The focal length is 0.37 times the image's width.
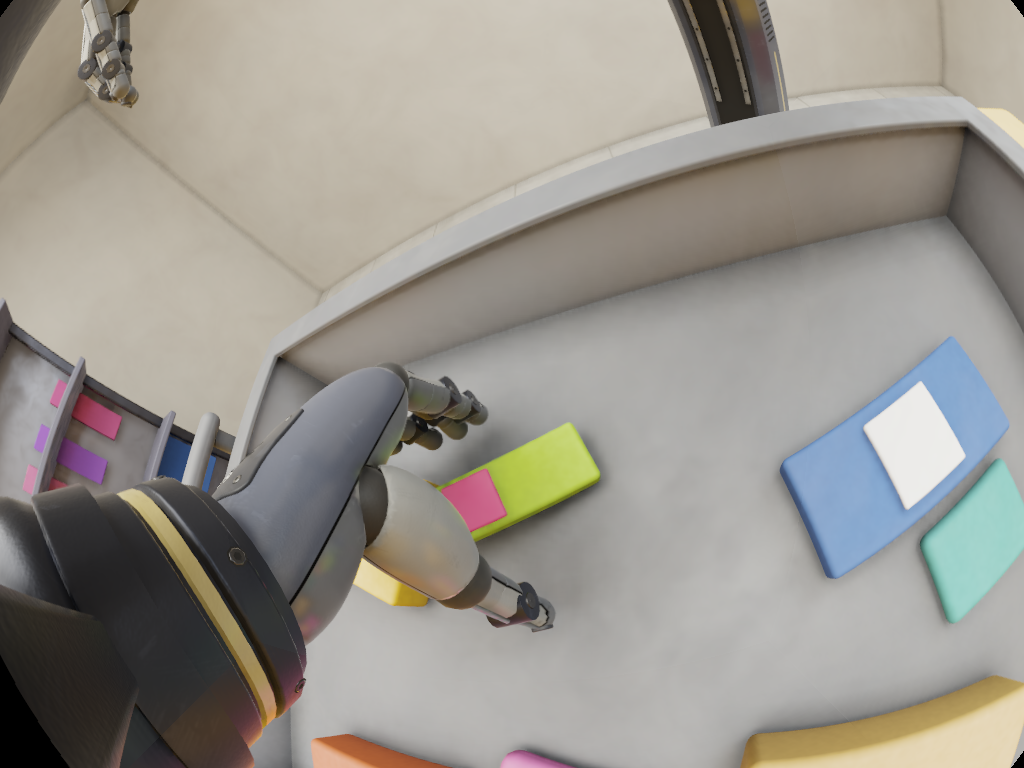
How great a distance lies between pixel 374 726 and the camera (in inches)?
6.95

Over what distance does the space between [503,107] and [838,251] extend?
183.1cm

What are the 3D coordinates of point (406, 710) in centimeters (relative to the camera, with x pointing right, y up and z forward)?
(-6.8, -21.1, 17.5)

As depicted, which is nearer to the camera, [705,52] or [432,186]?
[705,52]

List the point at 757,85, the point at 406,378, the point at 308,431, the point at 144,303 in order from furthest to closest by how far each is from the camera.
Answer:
the point at 144,303, the point at 757,85, the point at 406,378, the point at 308,431

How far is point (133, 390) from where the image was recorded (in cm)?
130.9

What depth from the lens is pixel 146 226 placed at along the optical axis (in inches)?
55.07

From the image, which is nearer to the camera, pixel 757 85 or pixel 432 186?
pixel 757 85

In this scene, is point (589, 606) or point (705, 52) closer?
point (589, 606)

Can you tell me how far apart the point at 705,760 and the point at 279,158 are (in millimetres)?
2568

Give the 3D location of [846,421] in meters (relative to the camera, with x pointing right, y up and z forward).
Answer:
(0.150, -0.017, 0.123)

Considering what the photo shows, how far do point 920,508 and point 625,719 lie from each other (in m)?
0.16

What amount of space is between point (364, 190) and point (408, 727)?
2337mm

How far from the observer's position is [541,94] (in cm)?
141.8

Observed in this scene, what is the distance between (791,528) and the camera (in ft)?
0.43

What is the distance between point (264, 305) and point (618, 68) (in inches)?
100.10

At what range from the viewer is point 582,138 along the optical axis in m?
1.61

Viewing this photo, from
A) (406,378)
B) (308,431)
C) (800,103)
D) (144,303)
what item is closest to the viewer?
(308,431)

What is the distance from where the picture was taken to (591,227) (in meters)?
0.20

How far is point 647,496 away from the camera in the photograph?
0.18 m

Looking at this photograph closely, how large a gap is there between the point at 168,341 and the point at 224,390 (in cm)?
47.5

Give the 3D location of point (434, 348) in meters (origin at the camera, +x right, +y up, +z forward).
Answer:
(-0.064, 0.029, 0.307)

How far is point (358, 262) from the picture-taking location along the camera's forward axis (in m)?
2.41
